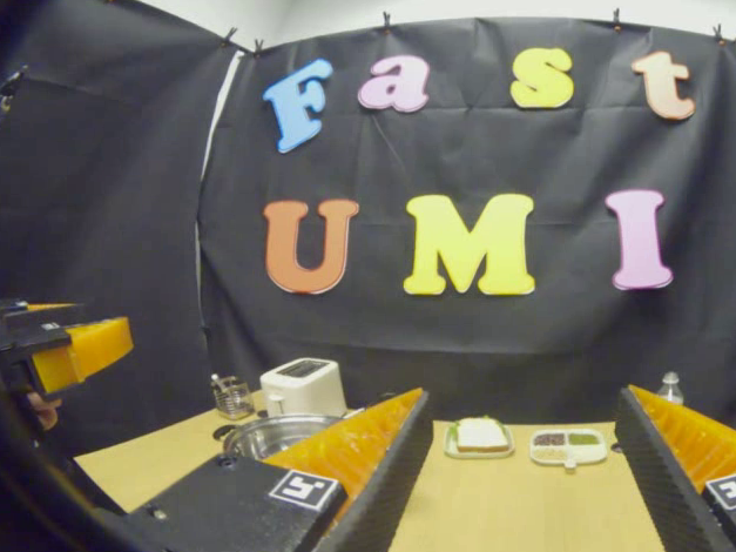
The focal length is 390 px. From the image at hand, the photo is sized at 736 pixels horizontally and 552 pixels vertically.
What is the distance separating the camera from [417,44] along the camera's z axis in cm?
112.6

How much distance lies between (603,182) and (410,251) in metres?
0.605

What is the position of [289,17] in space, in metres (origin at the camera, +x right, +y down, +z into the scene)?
(-0.615, -1.499, 1.581)

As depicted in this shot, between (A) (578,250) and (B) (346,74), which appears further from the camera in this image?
(B) (346,74)

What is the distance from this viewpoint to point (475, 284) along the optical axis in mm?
1000

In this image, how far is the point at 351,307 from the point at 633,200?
880 mm

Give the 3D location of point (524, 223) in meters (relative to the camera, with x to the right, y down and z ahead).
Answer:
(0.426, -0.164, 0.961)

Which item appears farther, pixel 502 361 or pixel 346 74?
pixel 346 74

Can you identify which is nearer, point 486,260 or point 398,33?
point 486,260

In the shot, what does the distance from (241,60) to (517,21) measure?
1081mm

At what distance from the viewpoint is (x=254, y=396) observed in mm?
1058

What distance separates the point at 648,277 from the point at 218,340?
131.8cm

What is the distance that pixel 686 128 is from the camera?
0.741 meters

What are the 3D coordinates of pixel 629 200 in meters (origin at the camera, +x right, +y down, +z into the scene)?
(0.699, -0.236, 0.820)

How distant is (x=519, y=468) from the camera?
607mm

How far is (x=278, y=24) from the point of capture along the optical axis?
1.587 meters

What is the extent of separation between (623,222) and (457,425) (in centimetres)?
74.3

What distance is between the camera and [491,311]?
38.27 inches

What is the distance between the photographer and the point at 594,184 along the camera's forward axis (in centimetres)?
87.6

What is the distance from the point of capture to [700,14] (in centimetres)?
78.1

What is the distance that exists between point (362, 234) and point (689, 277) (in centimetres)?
95.7
